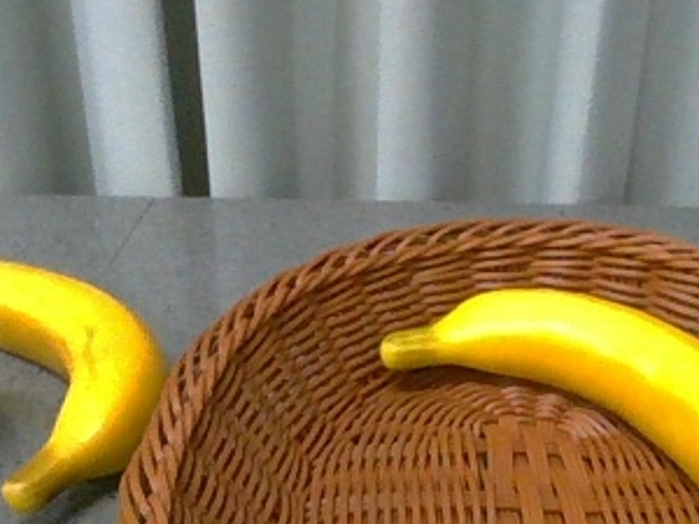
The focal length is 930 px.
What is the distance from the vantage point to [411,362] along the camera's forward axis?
0.378 metres

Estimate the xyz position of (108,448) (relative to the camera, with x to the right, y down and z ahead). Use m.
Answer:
(-0.089, 0.069, 0.339)

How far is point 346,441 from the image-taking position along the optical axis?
0.359m

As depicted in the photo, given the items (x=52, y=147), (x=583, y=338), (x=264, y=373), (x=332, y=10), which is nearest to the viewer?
(x=264, y=373)

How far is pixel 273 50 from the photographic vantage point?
0.615 meters

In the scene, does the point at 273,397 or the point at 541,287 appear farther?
the point at 541,287

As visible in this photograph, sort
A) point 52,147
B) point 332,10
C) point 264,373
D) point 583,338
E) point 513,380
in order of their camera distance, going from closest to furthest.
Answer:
point 264,373, point 583,338, point 513,380, point 332,10, point 52,147

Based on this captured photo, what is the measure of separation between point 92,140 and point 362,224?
0.207 m

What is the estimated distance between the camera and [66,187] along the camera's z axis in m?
0.673

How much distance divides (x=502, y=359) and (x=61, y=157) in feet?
1.345

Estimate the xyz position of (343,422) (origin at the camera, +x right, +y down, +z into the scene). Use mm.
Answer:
(-2, 64, 367)

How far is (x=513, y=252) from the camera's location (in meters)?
0.405

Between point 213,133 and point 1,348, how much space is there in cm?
23.6

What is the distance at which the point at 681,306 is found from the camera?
1.265ft

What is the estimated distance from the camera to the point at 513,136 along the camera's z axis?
648mm

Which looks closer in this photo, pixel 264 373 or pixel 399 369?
pixel 264 373

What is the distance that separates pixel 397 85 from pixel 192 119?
141 millimetres

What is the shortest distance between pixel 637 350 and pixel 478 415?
0.068m

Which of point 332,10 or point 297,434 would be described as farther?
point 332,10

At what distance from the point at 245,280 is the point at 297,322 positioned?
162 mm

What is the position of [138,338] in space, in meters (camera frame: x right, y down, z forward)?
(-0.087, 0.032, 0.383)

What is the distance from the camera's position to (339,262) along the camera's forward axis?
383mm

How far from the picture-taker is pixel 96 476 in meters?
0.344
